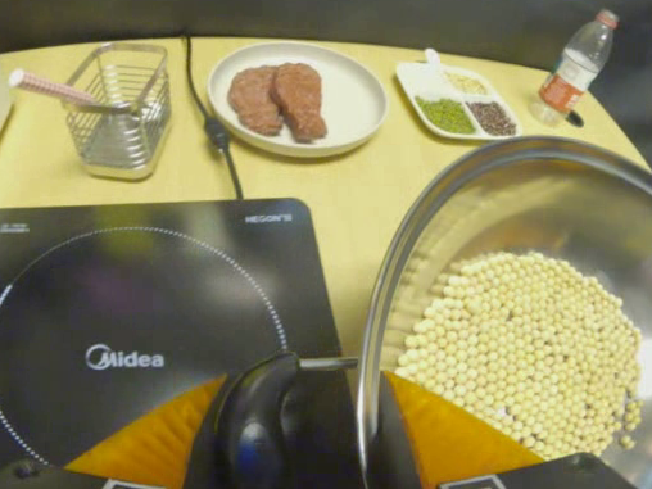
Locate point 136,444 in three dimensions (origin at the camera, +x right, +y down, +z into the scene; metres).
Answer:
(-0.050, 0.065, 0.092)

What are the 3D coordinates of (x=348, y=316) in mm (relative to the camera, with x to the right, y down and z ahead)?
(19, 67, 332)

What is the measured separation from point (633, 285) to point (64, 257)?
1.309ft

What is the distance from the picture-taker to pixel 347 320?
329 mm

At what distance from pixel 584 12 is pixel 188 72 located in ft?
2.294

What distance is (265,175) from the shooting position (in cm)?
39.6

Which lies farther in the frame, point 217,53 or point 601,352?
point 217,53

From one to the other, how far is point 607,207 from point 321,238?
0.789 feet

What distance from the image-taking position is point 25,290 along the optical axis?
23.0 centimetres

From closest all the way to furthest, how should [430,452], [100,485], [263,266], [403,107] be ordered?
[100,485] < [430,452] < [263,266] < [403,107]

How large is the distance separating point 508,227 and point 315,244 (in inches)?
5.74

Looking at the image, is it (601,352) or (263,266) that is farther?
(263,266)

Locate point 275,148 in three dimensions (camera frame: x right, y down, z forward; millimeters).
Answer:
(-50, -108, 392)

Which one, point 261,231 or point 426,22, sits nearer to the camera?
point 261,231

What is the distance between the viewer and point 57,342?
0.220 meters

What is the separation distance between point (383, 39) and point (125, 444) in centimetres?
64.8

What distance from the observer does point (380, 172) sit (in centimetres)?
43.0

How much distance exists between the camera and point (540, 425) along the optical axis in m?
0.173

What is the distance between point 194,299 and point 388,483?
0.205m

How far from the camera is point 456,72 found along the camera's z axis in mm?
555

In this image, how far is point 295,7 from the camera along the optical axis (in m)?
0.482

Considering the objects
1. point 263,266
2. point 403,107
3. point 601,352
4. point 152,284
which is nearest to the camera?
point 601,352

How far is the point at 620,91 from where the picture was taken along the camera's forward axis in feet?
2.406
